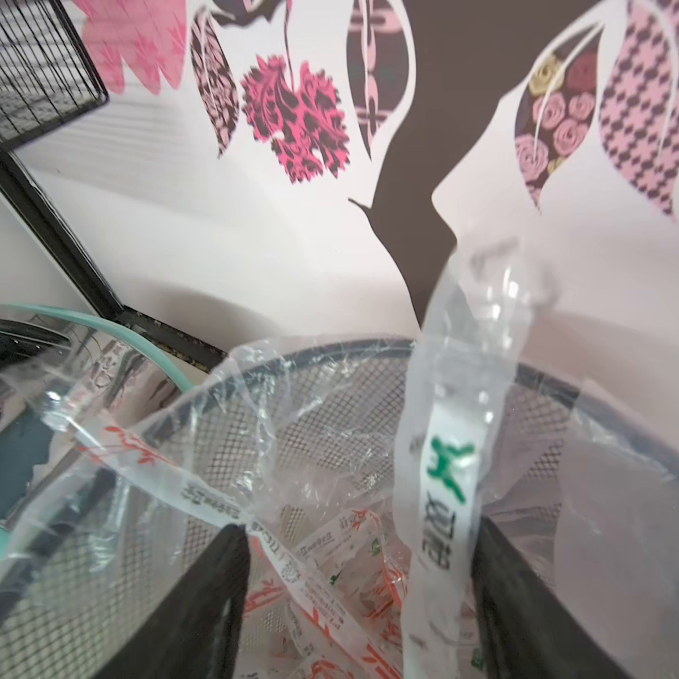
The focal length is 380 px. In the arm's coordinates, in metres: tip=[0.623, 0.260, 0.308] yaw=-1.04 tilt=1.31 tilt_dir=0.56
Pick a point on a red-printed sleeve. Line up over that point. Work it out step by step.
Red-printed sleeve: at (157, 464)
Spot straight below the gripper: (385, 650)
Gap right in the image: about -0.073 m
Gap up in the image: about 0.031 m
Image right, in the arm's axes = (cos(yaw), sin(yaw)) = (cos(-1.04), sin(-1.04)) = (0.506, -0.862)
Image up, in the arm's axes = (-sin(yaw), cos(yaw)) = (0.862, 0.506)
Move = gap right * image right + gap up * image up = -0.073 * (0.506, -0.862) + 0.031 * (0.862, 0.506) = (-0.010, 0.079) m
Target = tip + move = (0.623, 0.260) + (-0.010, 0.079) = (0.613, 0.339) m
Distance to move = sqrt((-0.010)^2 + 0.079^2) = 0.080 m
Lined up to begin with (within 0.02 m)? 0.080 >= 0.02, so no
